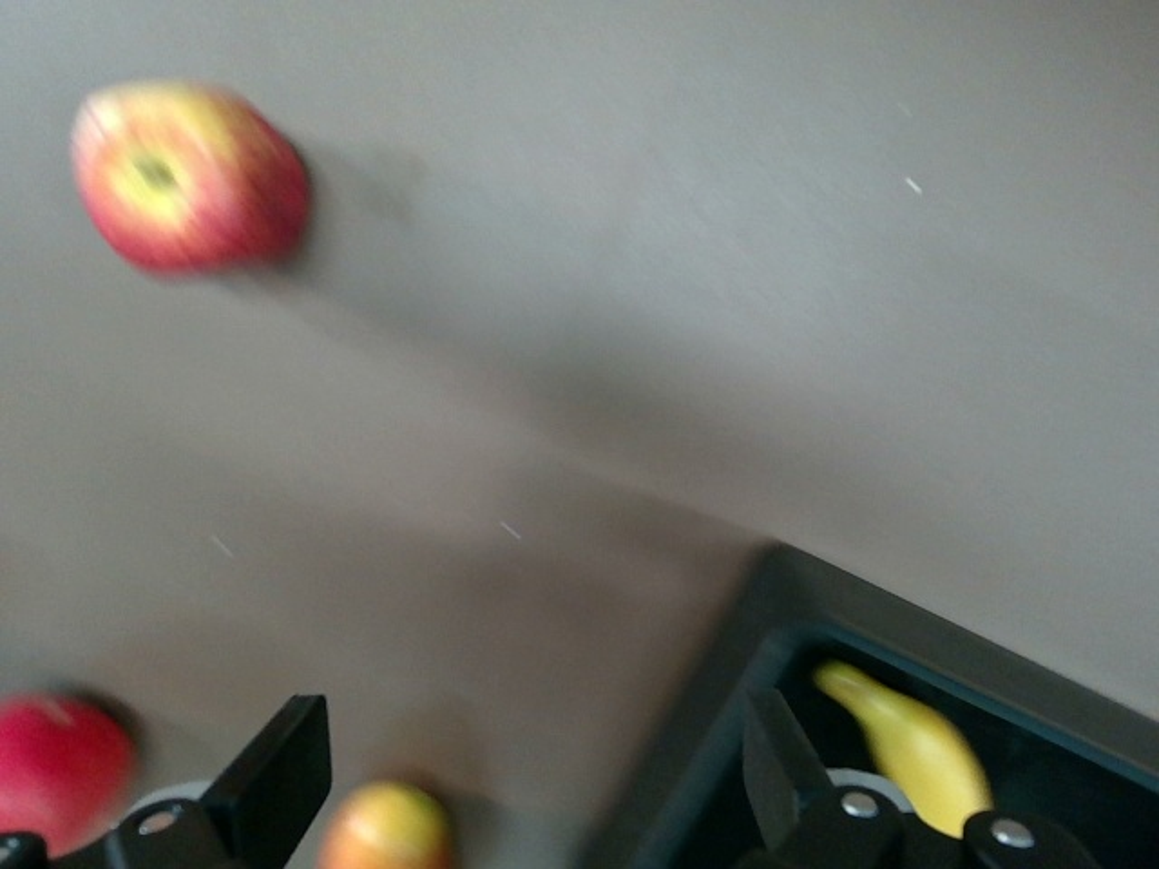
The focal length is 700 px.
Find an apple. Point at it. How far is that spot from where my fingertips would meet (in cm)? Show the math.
Where the fingertips would meet: pixel (541, 707), depth ≈ 16.4 cm
Apple: pixel (191, 176), depth ≈ 24.6 cm
Ahead = object depth - fingertip depth = 24.6 - 16.4 = 8.2 cm
Right of the fingertips ≈ -12.9 cm
Down from the fingertips ≈ -15.6 cm
Total distance = √(ahead² + right² + down²) = √(8.2² + (-12.9)² + (-15.6)²) = 21.8 cm
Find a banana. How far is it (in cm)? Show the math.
Position in the image: (908, 743)
Opposite edges: (875, 765), (935, 710)
Apparent span = √((935 - 875)² + (765 - 710)²) = 81 px
Actual span ≈ 3.6 cm
Distance = focal length · actual span / apparent span = 700 · 3.6 / 81 = 31.1 cm
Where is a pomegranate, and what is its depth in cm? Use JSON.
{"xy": [53, 770], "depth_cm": 32.2}
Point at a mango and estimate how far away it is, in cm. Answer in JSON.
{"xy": [384, 830], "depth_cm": 32.7}
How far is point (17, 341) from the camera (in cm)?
32.8
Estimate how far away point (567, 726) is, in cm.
34.7
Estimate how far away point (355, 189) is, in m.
0.298
